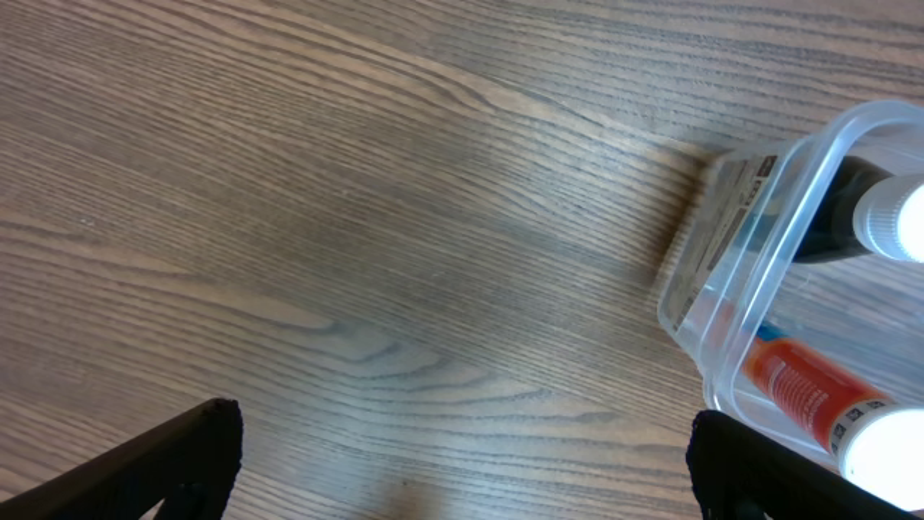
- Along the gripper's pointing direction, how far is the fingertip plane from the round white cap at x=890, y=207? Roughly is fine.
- Depth-wise, along the approach, the round white cap at x=890, y=207 lies in front of the fingers by 77 millimeters.
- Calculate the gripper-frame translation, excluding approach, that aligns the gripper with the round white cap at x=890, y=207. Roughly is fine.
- The planar move that aligns the end effector with the round white cap at x=890, y=207 is 144 millimeters right and 20 millimeters up.
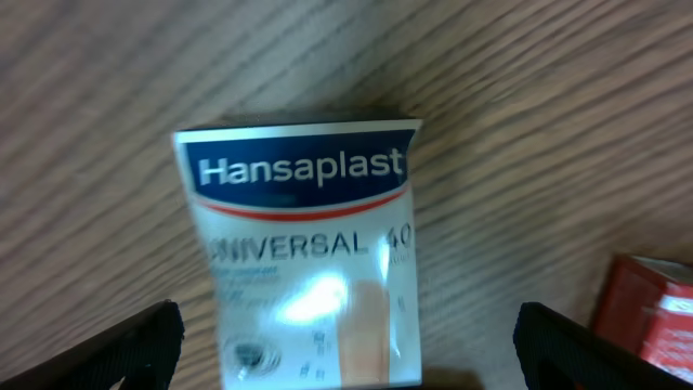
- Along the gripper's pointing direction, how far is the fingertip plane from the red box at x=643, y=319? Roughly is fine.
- Depth-wise, along the approach, the red box lies in front of the fingers by 41 millimeters.
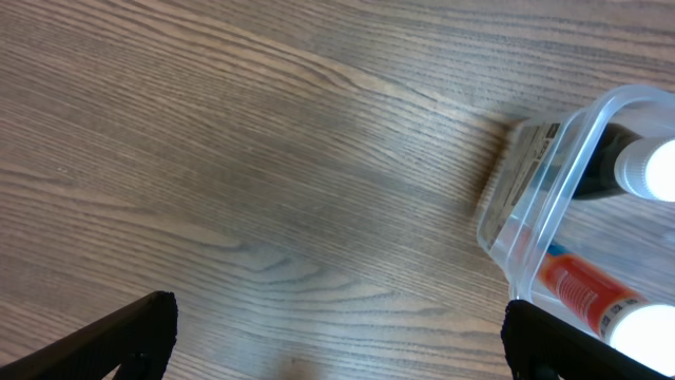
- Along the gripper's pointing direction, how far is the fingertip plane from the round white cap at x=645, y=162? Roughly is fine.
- Depth-wise, along the approach, the round white cap at x=645, y=162 lies in front of the fingers by 75 millimeters.
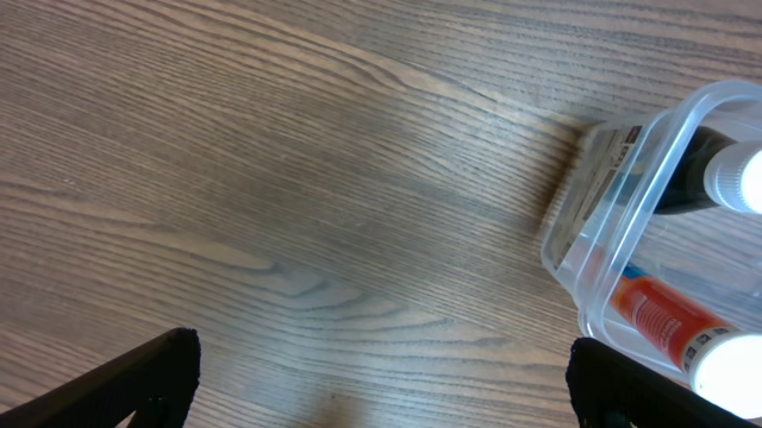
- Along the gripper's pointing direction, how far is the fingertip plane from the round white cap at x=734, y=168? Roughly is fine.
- Depth-wise, along the approach, the round white cap at x=734, y=168 lies in front of the fingers by 77 millimeters.
